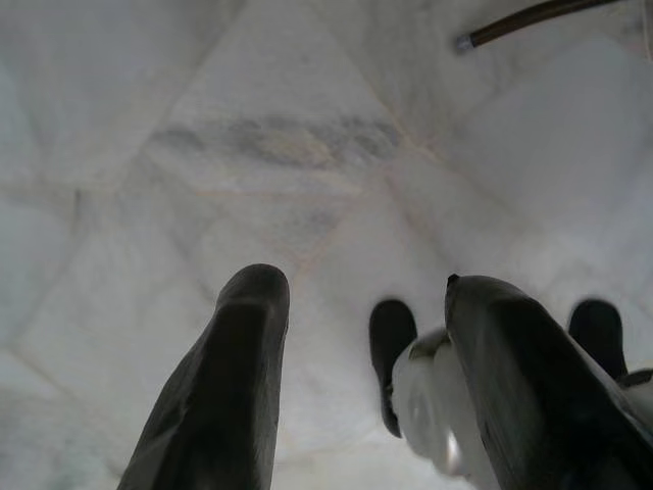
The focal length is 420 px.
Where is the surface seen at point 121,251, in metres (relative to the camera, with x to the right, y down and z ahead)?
(-0.334, 0.013, 0.664)

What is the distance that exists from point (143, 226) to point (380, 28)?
48.5 cm

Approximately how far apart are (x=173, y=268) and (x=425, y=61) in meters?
0.509

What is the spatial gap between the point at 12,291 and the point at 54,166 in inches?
8.47

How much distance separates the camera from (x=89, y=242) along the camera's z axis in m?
0.668

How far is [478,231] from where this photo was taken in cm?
63.2

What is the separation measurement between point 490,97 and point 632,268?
1.101 feet

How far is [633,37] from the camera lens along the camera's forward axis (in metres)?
0.627

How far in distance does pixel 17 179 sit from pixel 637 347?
3.325 ft

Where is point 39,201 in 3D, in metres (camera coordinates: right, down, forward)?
(-0.476, -0.068, 0.675)

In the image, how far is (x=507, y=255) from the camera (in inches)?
24.80

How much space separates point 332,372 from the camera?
641 mm

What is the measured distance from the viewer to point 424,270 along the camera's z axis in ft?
2.085

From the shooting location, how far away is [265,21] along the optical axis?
25.65 inches

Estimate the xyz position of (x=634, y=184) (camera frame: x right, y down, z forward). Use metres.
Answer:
(0.456, -0.089, 0.621)

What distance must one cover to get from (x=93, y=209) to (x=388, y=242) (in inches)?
18.72

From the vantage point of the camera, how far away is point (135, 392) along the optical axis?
66.0cm

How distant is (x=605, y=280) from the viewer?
2.046 feet
